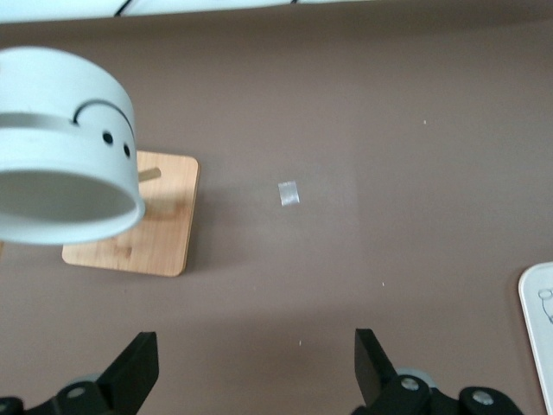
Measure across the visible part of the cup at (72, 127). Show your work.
Real size ≈ 12.0 cm
Endpoints: (72, 54), (72, 243)
Size in the image = 243 − 54 = 189 px
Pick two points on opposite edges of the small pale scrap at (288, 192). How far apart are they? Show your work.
Real size ≈ 3.2 cm
Endpoints: (286, 181), (290, 204)
Size in the image = √((290 − 286)² + (204 − 181)²) = 23 px
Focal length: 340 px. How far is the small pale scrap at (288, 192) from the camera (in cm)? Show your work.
Distance from the camera = focal length × real size ÷ size in the image = 340 × 3.2 ÷ 23 = 47.3 cm
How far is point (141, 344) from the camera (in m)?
0.135
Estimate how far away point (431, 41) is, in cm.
48.5
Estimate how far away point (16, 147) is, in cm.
15.7
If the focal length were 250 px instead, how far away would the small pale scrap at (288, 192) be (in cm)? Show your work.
Distance from the camera = focal length × real size ÷ size in the image = 250 × 3.2 ÷ 23 = 34.8 cm
